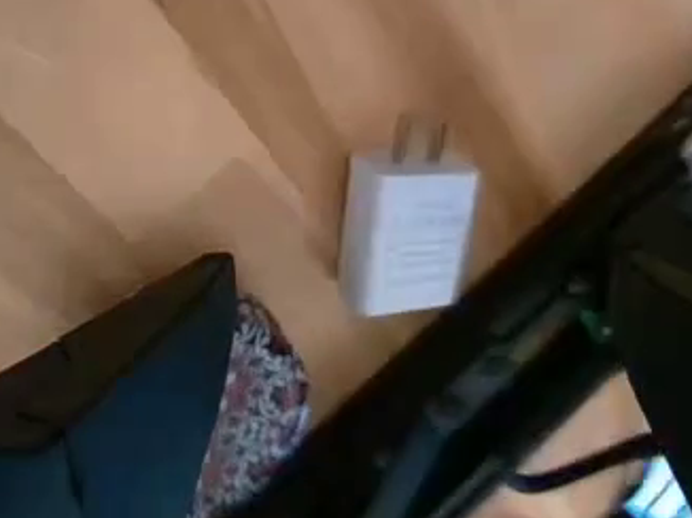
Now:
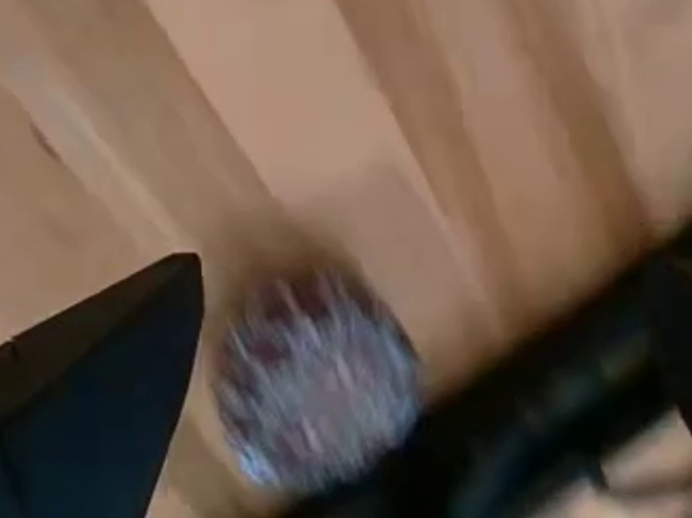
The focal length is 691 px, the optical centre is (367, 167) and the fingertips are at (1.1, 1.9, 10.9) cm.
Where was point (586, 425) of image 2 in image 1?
[499, 420]
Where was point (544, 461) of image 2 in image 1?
[459, 469]
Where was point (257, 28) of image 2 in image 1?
[52, 28]
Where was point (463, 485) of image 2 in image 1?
[374, 503]
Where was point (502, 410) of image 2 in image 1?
[407, 417]
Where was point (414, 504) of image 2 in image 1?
out of view
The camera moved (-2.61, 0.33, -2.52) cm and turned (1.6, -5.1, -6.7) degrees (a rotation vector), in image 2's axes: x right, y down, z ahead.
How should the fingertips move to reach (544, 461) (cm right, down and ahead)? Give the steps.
Match in image 1: (459, 469)
Lens distortion: small
Without the rotation = (459, 469) rotated by (-1.6, 5.1, 6.7) degrees = (486, 509)
Disparity in x = 486 - 544 = -58 px
Pixels from centre = 486 - 367 = 119 px
Depth = (focal length * move right - pixels from centre * move ahead) / disparity = (691 * (-2.61) - 119 * (-2.52)) / (-58) = (-1803.51 - (-299.88)) / (-58) = -1503.63 / (-58) = 25.9 cm
Right of the camera = (x - centre x) * depth / focal length = (544 - 367) * 25.9 / 691 = 6.6 cm
Down from the camera = (y - centre y) * depth / focal length = (461 - 167) * 25.9 / 691 = 11.0 cm
Offset = (right, down, depth) - fingertips = (6.6, 11.0, 25.9) - (1.1, 1.9, 10.9) = (5.5, 9.1, 15.0) cm
Is that point where the fingertips would close? no
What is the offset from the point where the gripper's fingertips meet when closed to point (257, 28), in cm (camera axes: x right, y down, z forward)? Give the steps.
Match in image 1: (52, 28)
Lens distortion: small
Without the rotation = (52, 28) rotated by (-1.6, 5.1, 6.7) degrees = (141, 22)
Disparity in x = 141 - 257 = -116 px
Pixels from centre = 141 - 367 = -226 px
Depth = (focal length * move right - pixels from centre * move ahead) / disparity = (691 * (-2.61) - (-226) * (-2.52)) / (-116) = (-1803.51 - 569.52) / (-116) = -2373.03 / (-116) = 20.5 cm
Right of the camera = (x - centre x) * depth / focal length = (257 - 367) * 20.5 / 691 = -3.3 cm
Down from the camera = (y - centre y) * depth / focal length = (28 - 167) * 20.5 / 691 = -4.1 cm
Offset = (right, down, depth) - fingertips = (-3.3, -4.1, 20.5) - (1.1, 1.9, 10.9) = (-4.4, -6.0, 9.6) cm
Is that point where the fingertips would close? no
